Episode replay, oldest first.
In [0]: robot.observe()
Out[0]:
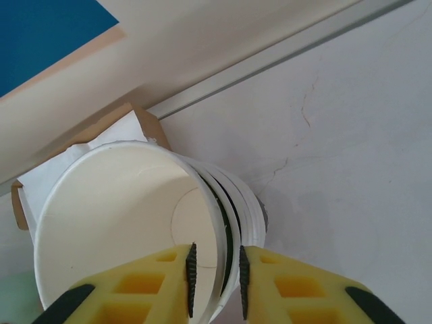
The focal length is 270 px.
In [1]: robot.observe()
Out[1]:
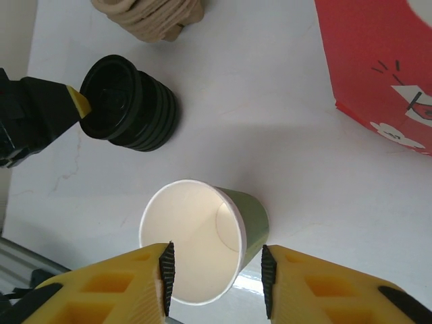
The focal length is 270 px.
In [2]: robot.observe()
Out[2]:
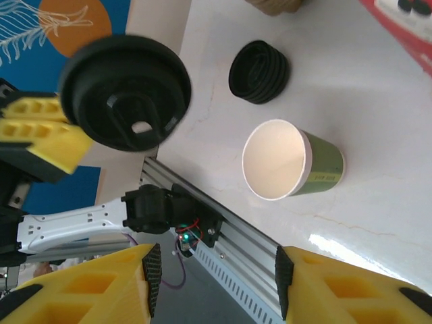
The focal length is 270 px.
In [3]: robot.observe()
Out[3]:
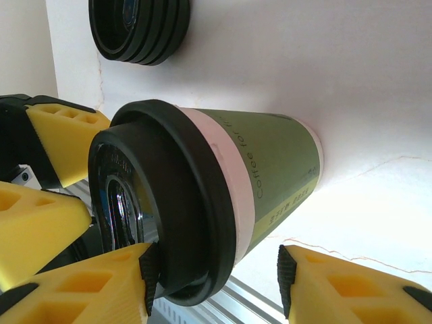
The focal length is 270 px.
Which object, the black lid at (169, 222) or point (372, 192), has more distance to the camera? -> Point (372, 192).
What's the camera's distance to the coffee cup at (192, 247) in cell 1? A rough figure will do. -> Estimated at 24 centimetres.
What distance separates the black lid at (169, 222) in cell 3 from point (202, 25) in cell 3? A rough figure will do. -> ~20 centimetres
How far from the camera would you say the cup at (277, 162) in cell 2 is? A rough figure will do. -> It's roughly 34 centimetres from the lens.
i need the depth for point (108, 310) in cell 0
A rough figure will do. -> Point (108, 310) in cell 0 sits about 6 centimetres away.
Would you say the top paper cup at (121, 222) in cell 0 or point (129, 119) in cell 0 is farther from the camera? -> Farther: point (129, 119) in cell 0
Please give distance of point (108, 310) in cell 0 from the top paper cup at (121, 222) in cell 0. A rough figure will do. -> I get 10 centimetres.
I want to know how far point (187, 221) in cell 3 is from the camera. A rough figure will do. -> Approximately 8 centimetres.
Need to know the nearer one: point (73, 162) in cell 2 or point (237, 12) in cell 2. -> Point (73, 162) in cell 2, by the look of it.
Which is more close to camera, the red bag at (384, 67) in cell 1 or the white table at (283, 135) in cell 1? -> The red bag is closest.
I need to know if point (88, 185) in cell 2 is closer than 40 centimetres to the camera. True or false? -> false
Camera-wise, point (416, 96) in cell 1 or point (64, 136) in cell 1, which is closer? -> Point (416, 96) in cell 1 is nearer the lens.
